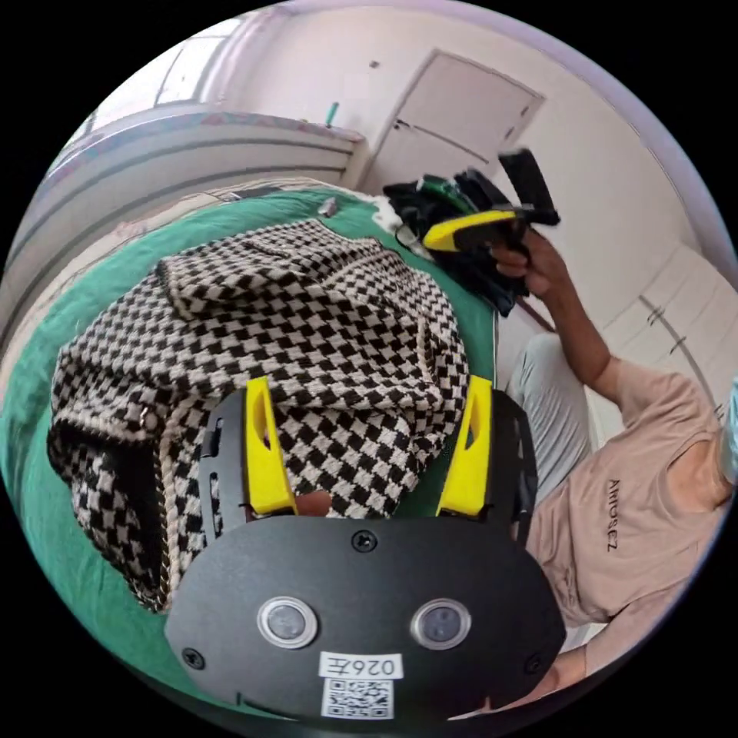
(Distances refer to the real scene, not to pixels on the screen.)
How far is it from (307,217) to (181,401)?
60.3 centimetres

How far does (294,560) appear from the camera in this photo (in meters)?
0.04

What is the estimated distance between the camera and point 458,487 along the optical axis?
6.7 cm

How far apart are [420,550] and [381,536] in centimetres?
1.1

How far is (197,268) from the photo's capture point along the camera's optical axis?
9.67 inches

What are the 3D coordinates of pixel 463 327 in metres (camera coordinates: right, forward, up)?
(0.204, 0.452, 0.107)

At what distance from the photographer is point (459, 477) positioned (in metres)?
0.07

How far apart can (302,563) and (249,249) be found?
43.6 cm

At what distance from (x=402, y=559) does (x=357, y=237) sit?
64.8cm

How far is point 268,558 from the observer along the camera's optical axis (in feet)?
0.13

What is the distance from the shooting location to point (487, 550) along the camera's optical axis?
0.04 metres

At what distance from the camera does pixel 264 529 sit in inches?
1.82

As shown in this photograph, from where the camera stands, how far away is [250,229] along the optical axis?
1.266ft

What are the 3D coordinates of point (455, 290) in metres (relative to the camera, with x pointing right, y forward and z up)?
(0.239, 0.563, 0.244)

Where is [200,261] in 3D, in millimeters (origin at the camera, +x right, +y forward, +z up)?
(-285, 261, 189)

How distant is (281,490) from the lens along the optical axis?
2.54 inches
